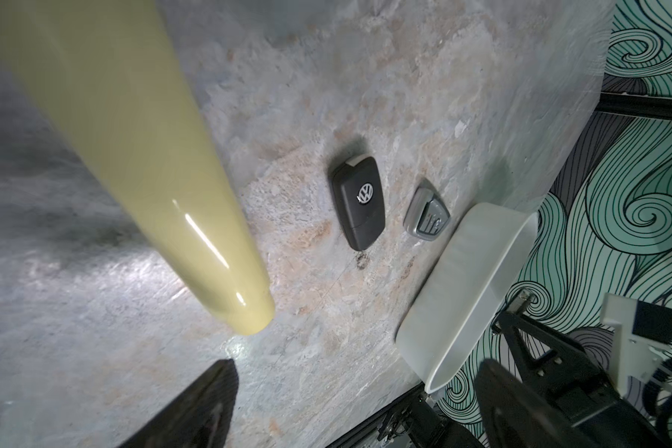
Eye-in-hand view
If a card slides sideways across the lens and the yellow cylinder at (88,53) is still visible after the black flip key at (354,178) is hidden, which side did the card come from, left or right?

right

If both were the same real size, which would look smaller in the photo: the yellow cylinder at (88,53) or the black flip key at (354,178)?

the black flip key

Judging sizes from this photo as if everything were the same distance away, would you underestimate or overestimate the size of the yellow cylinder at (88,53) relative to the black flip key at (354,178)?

overestimate

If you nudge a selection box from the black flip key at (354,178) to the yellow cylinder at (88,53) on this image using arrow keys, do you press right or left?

left

